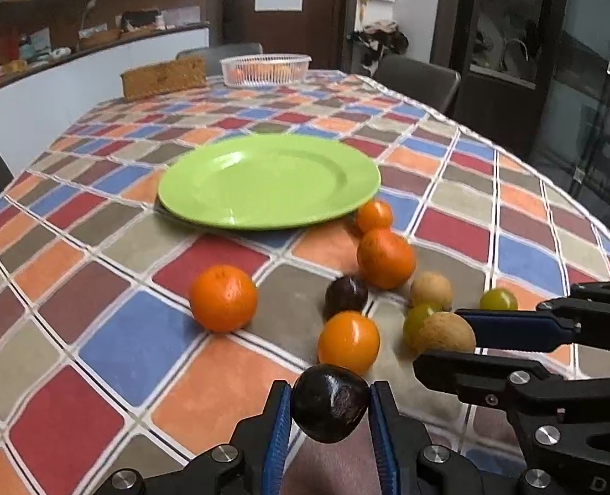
- For this image, determine the depth of the surface at <192, 187>. Report lengths in m. A rough figure will do. Leave out the unit.
= 0.32
- please estimate depth for the surface at <150, 53>
Report lengths in m. A rough figure will do. Leave out the unit.
= 1.58
- Let me check the distance from the surface at <218, 146> to the surface at <568, 415>. Report lengths in m. A rough figure will do. Leave out the unit.
= 0.41
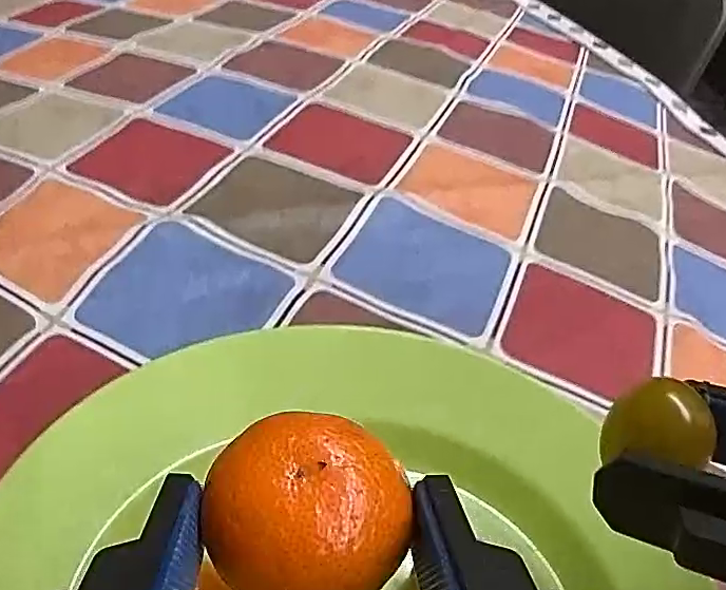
- For this image, determine the depth of the surface at <172, 166>. Report lengths in m. A rough figure will do. Leave out the unit.
= 0.32
- please estimate depth for the surface at <313, 366>
Report lengths in m. A rough figure will do. Leave out the unit.
= 0.21
- Let me check the distance from the surface at <631, 509> to the surface at <371, 419>. Report lengths in m. A rough figure will do. Leave out the unit.
= 0.10
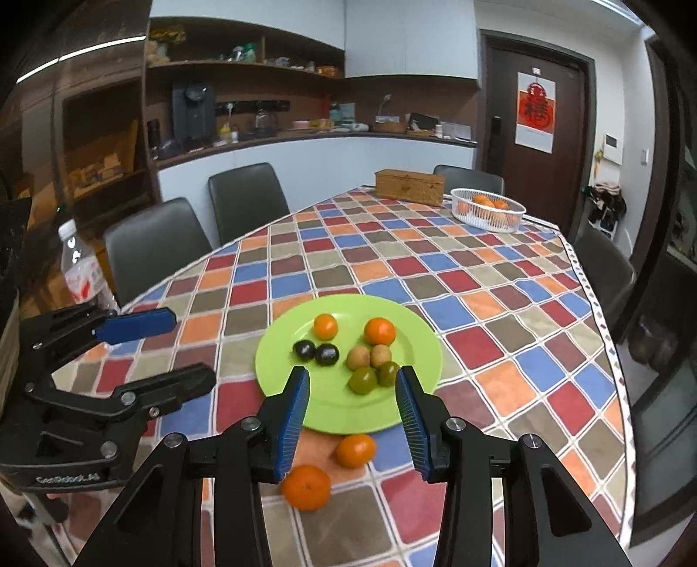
- For this image, determine the depth of the surface at <292, 304>. Report lengths in m. A rough figure will do. Leave out the unit.
= 0.42
- please estimate depth for the surface at <350, 502>
Report lengths in m. A rough figure will do. Leave out the unit.
= 0.18
- Let me check the distance from the surface at <555, 144> to the surface at <195, 237>. Report lengths in m. A rough figure will do. Leave out the unit.
= 2.51
